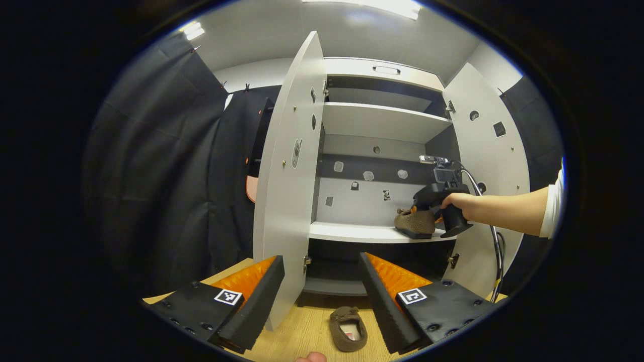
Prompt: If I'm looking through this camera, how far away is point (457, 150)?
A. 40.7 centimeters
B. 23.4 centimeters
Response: A

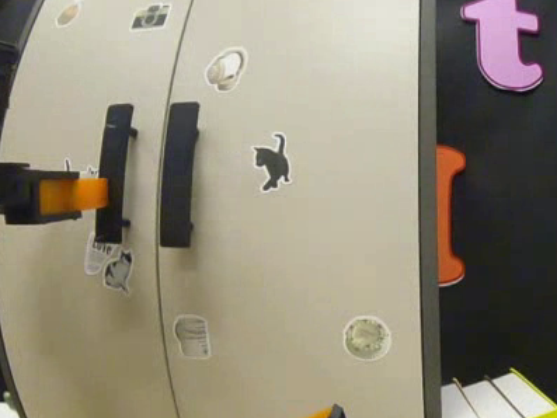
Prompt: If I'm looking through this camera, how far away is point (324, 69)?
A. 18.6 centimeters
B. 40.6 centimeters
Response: B

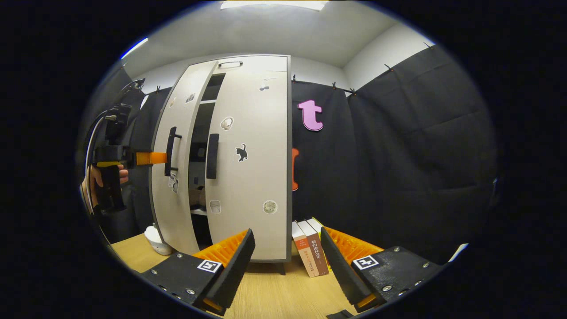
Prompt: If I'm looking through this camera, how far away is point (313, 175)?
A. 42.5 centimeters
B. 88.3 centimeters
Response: B

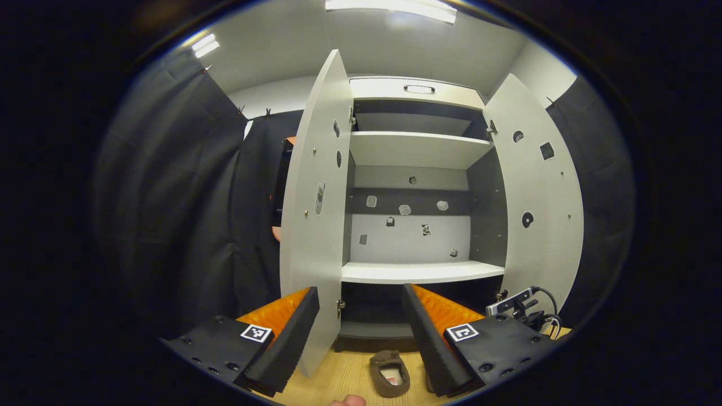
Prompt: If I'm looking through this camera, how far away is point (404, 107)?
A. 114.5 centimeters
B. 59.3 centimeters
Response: B

